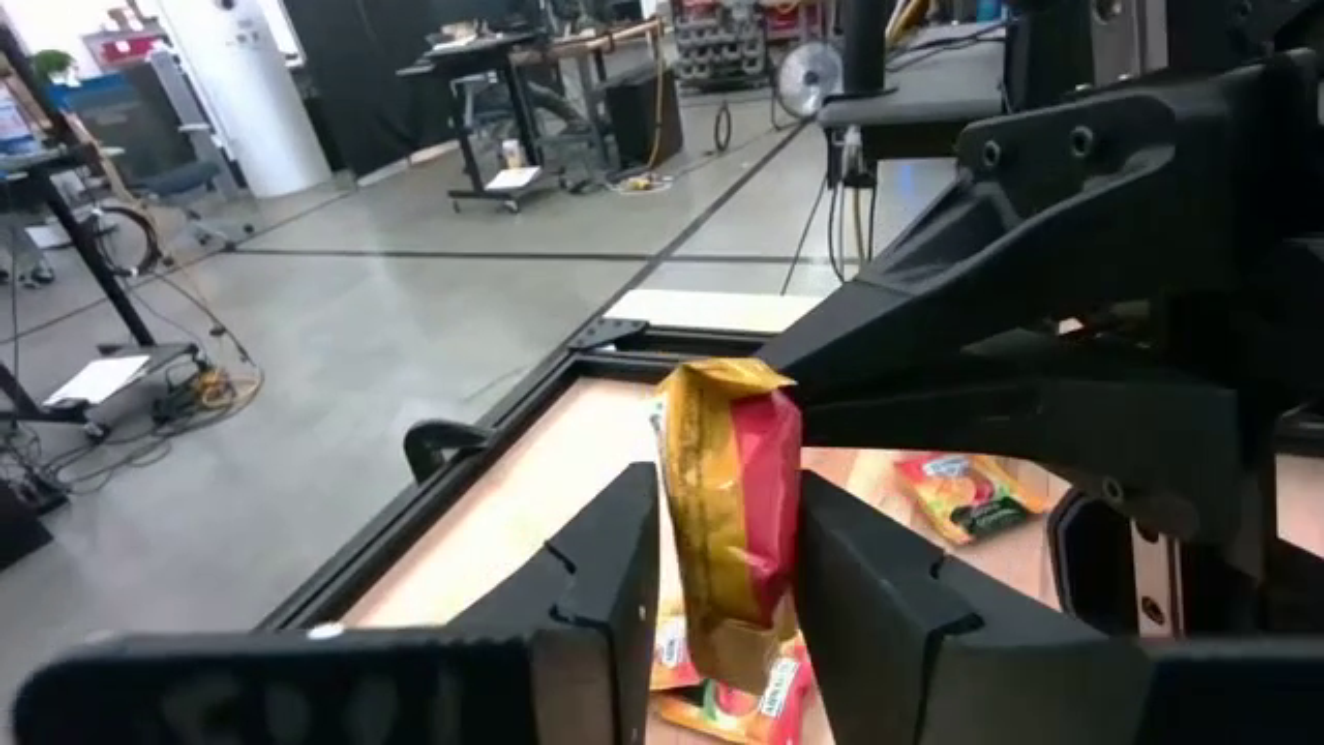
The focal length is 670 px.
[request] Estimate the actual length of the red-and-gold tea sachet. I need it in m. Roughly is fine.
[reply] 0.05 metres.
